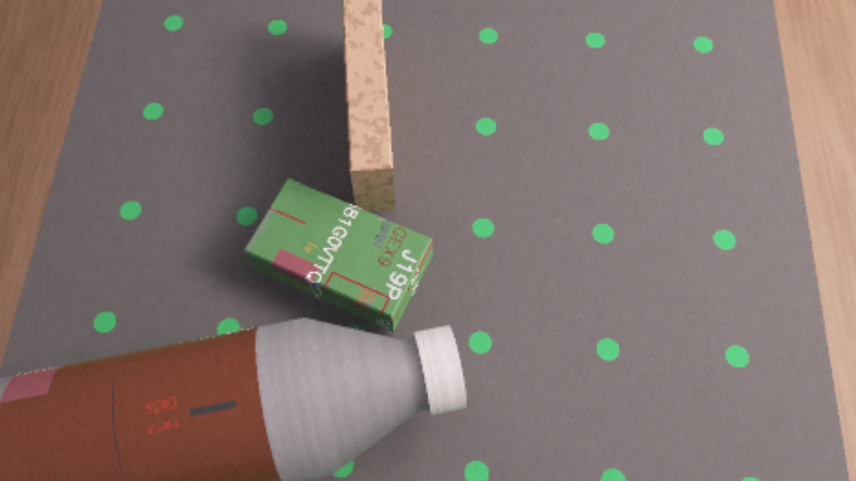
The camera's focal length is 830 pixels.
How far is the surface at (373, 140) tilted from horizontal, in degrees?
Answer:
0
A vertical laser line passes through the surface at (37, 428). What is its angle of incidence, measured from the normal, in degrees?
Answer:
0
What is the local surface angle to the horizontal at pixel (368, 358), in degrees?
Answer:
27
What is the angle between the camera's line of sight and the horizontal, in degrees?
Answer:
66
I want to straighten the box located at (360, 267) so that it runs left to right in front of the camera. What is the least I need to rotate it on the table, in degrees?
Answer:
25
